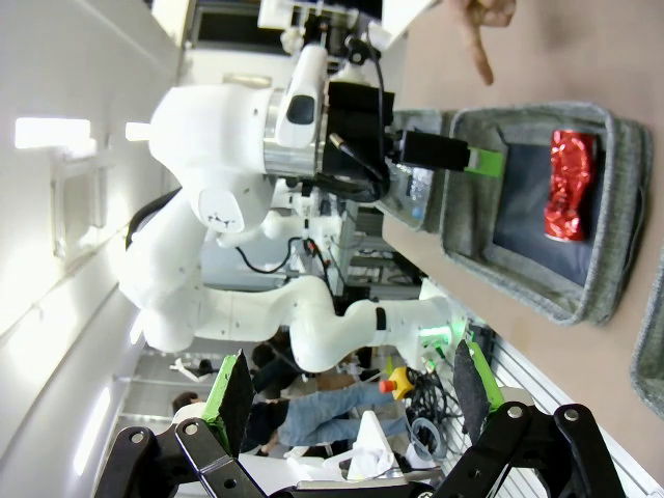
The surface at (48, 473) closer than 3.9 m to the lens? Reply YES or NO.
Answer:
YES.
What's the depth of the surface at (537, 297) in this frame in metres?
Answer:
0.37 m.
Next, the distance between the surface at (77, 115) and the surface at (92, 330). (Unit: metres)
Answer:
1.76 m.
camera to the surface at (475, 330) distance pls
(Unit: metres)
Answer:
0.75 m.
At what distance from the camera does the surface at (77, 115) appear in metres?
Answer:
2.31 m.
Camera-to-surface at (77, 53) range in metres?
Answer:
2.10 m.
